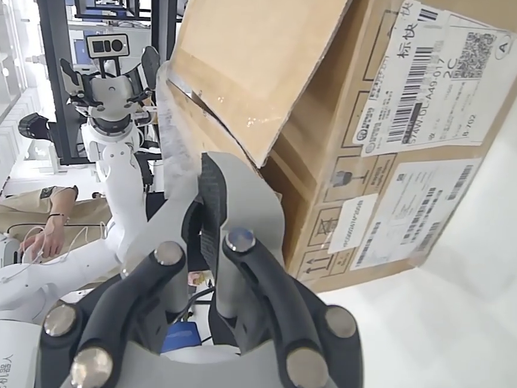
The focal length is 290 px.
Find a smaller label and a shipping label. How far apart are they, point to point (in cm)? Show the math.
Smaller label: at (355, 213), depth ≈ 19.6 cm
Shipping label: at (446, 75), depth ≈ 16.0 cm
Offset across the image ≈ 9.4 cm
Depth offset = 19.6 − 16.0 = 3.6 cm
Straight-line distance = √(offset across the image² + depth offset²) = √(9.4² + 3.6²) = 10.1 cm
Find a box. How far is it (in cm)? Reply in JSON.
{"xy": [363, 70], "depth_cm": 14.2}
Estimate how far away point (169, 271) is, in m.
0.079
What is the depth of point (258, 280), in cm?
7.5
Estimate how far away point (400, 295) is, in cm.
29.8
